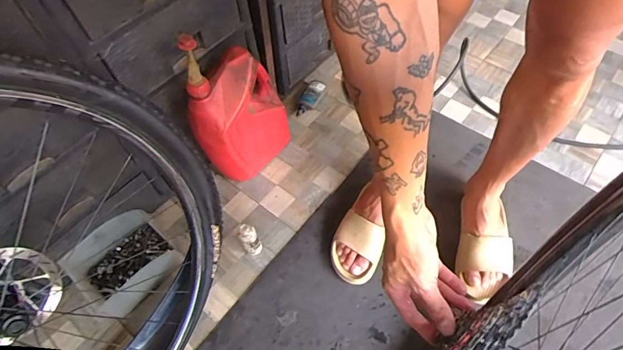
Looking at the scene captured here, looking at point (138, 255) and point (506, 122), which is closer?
point (506, 122)

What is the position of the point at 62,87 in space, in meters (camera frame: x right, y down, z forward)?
(-0.343, -0.120, 0.542)

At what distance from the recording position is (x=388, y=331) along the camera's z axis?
81.1 cm

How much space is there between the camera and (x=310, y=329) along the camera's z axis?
81.7 cm

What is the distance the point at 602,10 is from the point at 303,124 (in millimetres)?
795

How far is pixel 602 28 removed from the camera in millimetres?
463

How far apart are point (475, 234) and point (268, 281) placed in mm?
463

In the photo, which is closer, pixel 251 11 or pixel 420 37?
pixel 420 37

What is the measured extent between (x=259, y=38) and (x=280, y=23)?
7.1 centimetres

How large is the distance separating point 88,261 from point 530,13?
939 mm

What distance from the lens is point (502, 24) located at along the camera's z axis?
4.610 feet

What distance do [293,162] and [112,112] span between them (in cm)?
54.1

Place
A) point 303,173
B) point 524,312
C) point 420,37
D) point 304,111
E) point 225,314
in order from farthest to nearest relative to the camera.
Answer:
1. point 304,111
2. point 303,173
3. point 225,314
4. point 524,312
5. point 420,37

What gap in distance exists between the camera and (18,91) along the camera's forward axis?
0.511m

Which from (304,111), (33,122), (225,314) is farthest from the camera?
(304,111)

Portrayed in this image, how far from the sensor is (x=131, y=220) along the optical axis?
0.921m

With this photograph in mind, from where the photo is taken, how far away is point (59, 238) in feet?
2.595

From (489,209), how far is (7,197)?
3.029ft

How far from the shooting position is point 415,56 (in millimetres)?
317

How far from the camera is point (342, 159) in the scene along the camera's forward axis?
107.7 cm

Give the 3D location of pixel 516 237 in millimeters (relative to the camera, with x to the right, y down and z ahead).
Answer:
(476, 146, 917)

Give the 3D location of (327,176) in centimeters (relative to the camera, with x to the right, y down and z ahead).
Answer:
(4.2, 0.4, 104.4)

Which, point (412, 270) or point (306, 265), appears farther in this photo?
point (306, 265)
